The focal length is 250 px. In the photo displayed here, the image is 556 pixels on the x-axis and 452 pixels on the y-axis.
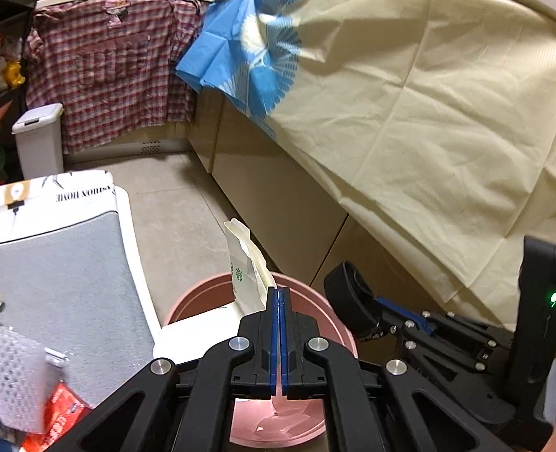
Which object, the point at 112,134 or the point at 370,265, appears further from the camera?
the point at 112,134

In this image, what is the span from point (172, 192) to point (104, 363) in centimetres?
86.1

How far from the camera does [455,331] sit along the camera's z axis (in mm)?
141

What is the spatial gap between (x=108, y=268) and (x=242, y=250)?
0.676ft

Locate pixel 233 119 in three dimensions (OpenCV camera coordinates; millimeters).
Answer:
(-138, -328, 715)

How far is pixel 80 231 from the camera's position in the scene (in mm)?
272

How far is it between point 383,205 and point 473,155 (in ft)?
0.422

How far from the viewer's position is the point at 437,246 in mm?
234

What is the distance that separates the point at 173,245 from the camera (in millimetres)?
736

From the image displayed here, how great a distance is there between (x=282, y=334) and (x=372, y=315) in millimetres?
120

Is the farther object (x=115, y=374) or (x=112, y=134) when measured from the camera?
(x=112, y=134)

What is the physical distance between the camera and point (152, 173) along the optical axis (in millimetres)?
1006

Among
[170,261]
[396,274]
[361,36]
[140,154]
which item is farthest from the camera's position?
[140,154]

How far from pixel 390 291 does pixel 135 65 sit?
1159mm

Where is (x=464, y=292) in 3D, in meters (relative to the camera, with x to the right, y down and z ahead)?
(0.198, 0.069, 0.205)

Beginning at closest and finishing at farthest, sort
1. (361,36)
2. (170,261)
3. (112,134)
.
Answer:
1. (361,36)
2. (170,261)
3. (112,134)

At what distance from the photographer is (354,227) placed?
41.0cm

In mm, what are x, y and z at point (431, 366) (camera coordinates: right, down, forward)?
(82, 75, 100)

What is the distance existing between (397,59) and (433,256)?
0.255m

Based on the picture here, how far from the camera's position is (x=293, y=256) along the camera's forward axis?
57.2cm

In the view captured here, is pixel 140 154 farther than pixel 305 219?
Yes

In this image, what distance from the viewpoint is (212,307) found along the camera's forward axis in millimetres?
353

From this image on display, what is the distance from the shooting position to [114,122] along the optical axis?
85.4cm
